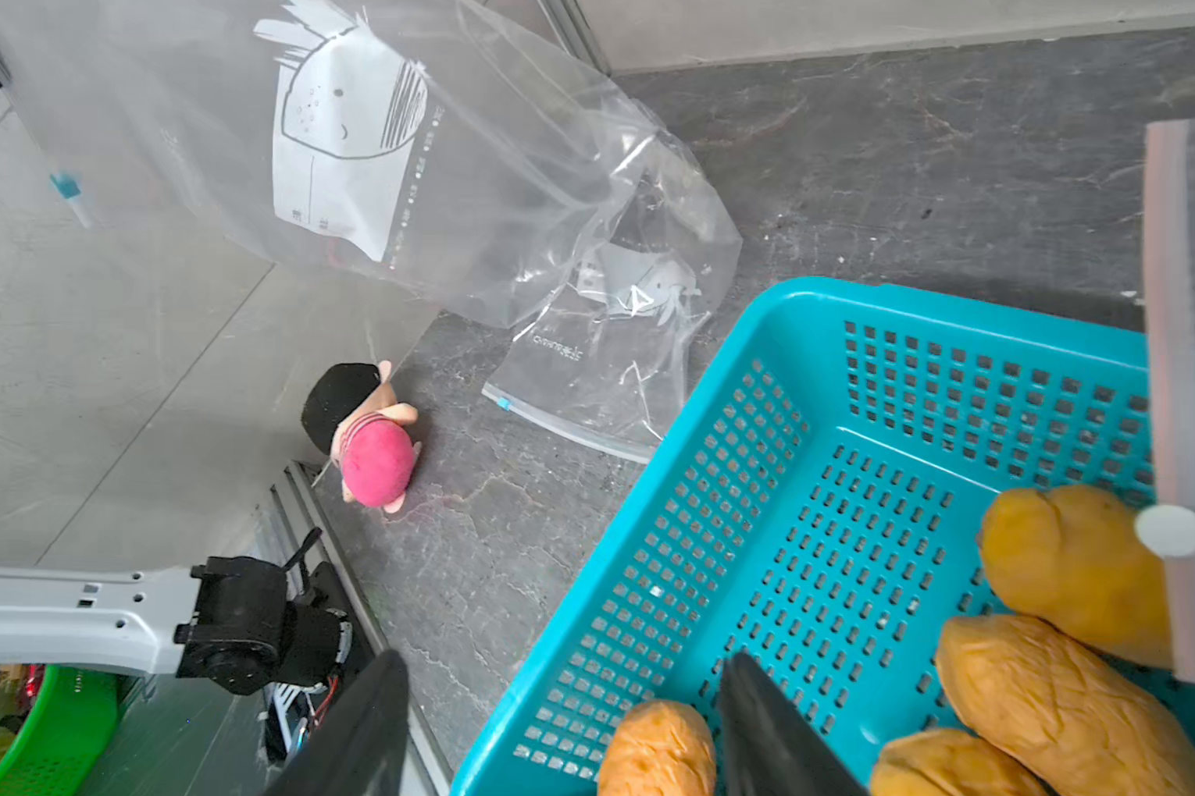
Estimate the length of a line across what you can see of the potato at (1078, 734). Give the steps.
Physical size ≈ 4.7 cm
Opposite edges: (1043, 779), (1123, 678)
Size in the image = √((1123 - 1043)² + (779 - 678)²) = 129 px
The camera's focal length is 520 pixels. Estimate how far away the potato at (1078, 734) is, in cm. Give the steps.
Depth = focal length · physical size / size in the image = 520 · 4.7 / 129 = 18.9 cm
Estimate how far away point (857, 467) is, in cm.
33.7
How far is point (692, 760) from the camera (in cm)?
27.3
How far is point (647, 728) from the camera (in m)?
0.28
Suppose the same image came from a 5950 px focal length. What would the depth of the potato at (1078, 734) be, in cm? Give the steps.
Depth = focal length · physical size / size in the image = 5950 · 4.7 / 129 = 216.8 cm
